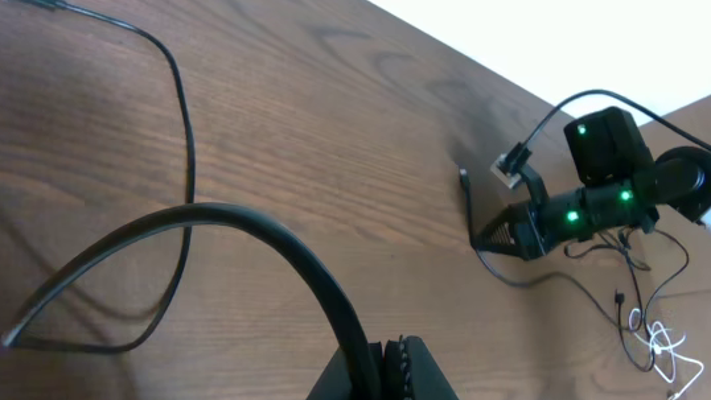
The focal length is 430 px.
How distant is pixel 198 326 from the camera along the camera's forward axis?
1.101ft

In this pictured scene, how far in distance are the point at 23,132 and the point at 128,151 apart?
6.5 cm

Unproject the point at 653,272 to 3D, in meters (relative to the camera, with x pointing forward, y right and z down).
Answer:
(0.949, 0.697, 0.170)

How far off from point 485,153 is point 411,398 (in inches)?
25.58

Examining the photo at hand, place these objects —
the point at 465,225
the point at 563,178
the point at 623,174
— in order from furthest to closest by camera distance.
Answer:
the point at 563,178 → the point at 465,225 → the point at 623,174

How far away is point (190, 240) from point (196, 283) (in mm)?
34

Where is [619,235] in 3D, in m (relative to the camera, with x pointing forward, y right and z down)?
(0.908, 0.584, 0.079)

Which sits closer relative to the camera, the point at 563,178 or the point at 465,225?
the point at 465,225

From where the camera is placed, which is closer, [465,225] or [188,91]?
[188,91]

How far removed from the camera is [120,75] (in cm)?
36.6

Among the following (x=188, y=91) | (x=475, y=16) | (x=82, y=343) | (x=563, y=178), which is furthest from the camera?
(x=563, y=178)

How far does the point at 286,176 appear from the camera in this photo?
0.43 m

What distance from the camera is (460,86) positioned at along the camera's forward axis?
2.281 ft

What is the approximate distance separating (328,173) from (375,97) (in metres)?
0.15

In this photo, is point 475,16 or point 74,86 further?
point 475,16

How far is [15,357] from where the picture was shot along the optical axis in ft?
0.88

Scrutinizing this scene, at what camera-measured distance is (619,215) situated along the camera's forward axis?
43.8 cm

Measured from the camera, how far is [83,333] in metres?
0.29

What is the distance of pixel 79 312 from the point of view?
0.29m

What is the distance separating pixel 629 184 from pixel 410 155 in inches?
10.05

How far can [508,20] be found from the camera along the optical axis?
26.49 inches

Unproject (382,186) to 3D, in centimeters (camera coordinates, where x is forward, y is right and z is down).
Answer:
(50.9, 3.3, -1.5)

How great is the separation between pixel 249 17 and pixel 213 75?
94 millimetres
